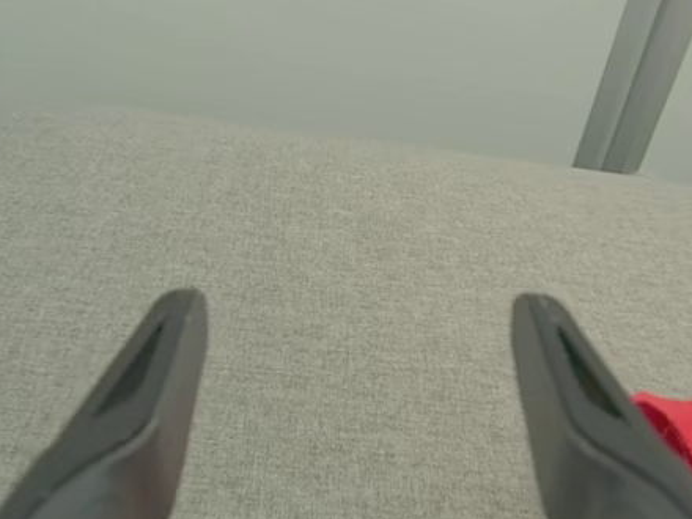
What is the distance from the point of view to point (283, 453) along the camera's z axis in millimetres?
236

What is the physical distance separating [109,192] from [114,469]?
0.973 ft

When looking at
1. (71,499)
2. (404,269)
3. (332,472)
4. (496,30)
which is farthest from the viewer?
(496,30)

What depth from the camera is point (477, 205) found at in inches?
15.69

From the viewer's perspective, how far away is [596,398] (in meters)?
0.087

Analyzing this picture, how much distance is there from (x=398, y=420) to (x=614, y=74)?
0.593 meters

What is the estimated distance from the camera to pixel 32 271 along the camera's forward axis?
0.294 m

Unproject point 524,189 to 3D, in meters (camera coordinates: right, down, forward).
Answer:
(0.099, -0.039, 0.432)

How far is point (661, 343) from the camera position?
31.0cm

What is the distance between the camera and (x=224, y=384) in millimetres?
256

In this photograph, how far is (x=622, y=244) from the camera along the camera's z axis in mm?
382

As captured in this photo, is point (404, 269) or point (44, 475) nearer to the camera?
point (44, 475)

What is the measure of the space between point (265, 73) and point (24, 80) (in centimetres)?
23.7

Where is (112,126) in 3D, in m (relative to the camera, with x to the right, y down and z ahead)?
(-0.131, -0.075, 0.427)

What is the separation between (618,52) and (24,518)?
0.757 meters

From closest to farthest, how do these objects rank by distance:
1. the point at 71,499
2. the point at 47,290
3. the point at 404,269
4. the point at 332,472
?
the point at 71,499 < the point at 332,472 < the point at 47,290 < the point at 404,269

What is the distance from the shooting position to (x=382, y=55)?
2.404 ft

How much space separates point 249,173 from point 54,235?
0.108m

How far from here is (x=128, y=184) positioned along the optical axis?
0.362 meters

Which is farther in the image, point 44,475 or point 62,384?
point 62,384

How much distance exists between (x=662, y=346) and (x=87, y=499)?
28.1cm

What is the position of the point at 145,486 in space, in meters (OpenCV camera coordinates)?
(-0.021, 0.024, 0.080)

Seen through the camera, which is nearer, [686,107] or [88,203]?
[88,203]
